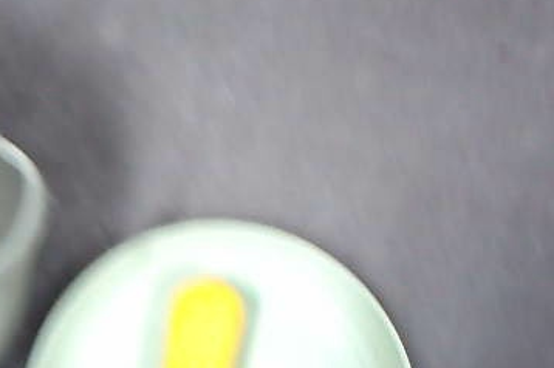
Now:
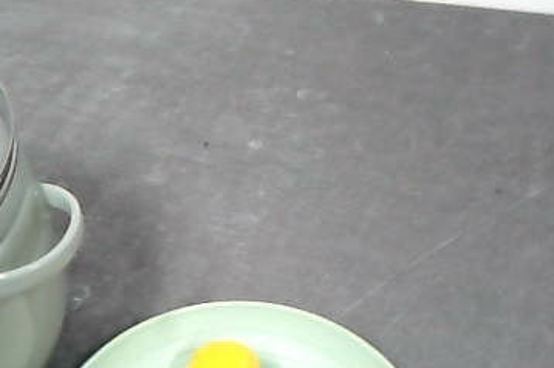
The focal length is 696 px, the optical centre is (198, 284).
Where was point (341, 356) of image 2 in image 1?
[327, 286]
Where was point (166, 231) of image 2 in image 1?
[129, 112]
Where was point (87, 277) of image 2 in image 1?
[49, 180]
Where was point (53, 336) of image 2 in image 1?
[20, 283]
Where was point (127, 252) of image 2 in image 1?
[88, 143]
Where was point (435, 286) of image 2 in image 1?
[427, 185]
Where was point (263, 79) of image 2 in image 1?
out of view
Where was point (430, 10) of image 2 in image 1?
out of view
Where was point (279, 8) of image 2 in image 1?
out of view
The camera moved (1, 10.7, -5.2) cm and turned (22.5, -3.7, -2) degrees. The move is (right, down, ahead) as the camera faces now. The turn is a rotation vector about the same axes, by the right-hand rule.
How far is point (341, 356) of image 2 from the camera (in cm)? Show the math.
Same point in image 1: (327, 286)
Lens distortion: small
Without the rotation = (327, 286) rotated by (-22.5, 3.7, 2) degrees = (383, 583)
Shift in y = 583 - 356 = 227 px
Pixels from centre = 583 - 284 = 299 px
Depth = (focal length × move down - pixels from centre × move ahead) / shift = (696 × 10.7 - 299 × (-5.2)) / 227 = (7447.2 - (-1554.8)) / 227 = 9002 / 227 = 39.7 cm
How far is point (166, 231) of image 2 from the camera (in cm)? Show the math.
Same point in image 1: (129, 112)
Lens distortion: small
Without the rotation = (129, 112) rotated by (-22.5, 3.7, 2) degrees = (177, 388)
Shift in y = 388 - 231 = 157 px
Pixels from centre = 388 - 284 = 104 px
Depth = (focal length × move down - pixels from centre × move ahead) / shift = (696 × 10.7 - 104 × (-5.2)) / 157 = (7447.2 - (-540.8)) / 157 = 7988 / 157 = 50.9 cm
